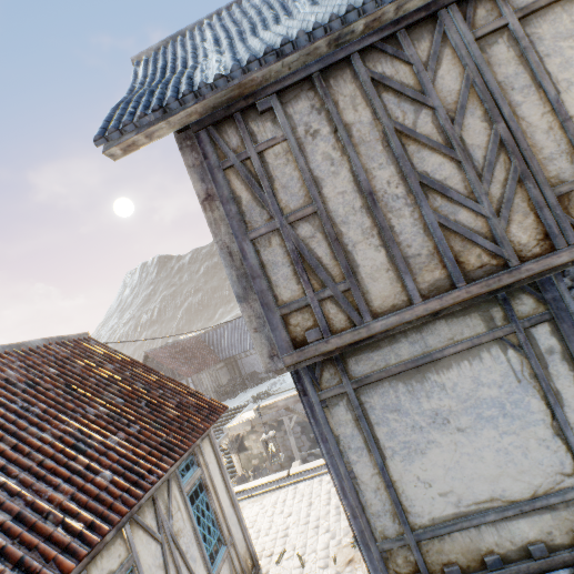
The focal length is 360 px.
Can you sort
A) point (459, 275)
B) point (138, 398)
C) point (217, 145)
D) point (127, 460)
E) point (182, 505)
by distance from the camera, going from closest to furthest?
1. point (459, 275)
2. point (217, 145)
3. point (127, 460)
4. point (182, 505)
5. point (138, 398)

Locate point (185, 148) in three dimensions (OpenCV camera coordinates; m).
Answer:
(-1.22, -1.66, 4.14)

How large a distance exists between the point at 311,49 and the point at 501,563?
5811mm

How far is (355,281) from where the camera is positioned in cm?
378

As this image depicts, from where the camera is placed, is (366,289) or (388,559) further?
(388,559)

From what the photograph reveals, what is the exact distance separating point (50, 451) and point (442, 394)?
203 inches

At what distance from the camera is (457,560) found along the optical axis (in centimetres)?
417

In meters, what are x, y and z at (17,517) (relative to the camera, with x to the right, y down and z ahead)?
(-2.90, 2.47, 3.73)

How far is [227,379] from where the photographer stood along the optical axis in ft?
104

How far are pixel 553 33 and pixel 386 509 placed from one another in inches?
211

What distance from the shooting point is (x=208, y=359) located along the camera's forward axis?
3085 centimetres

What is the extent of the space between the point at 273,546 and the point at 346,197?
7789 millimetres

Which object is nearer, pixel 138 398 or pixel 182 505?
pixel 182 505

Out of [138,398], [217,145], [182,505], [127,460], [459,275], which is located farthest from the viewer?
[138,398]

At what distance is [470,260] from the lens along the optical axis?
144 inches

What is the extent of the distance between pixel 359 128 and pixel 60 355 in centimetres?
762

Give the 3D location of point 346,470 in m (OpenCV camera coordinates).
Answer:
(0.70, 2.16, 4.32)

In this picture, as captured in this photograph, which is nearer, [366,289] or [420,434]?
[366,289]

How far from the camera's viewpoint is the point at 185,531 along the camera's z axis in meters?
5.58

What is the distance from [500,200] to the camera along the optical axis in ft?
12.0

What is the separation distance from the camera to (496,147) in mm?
3628

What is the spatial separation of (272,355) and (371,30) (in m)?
3.60

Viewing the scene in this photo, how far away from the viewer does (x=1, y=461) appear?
4.26 m
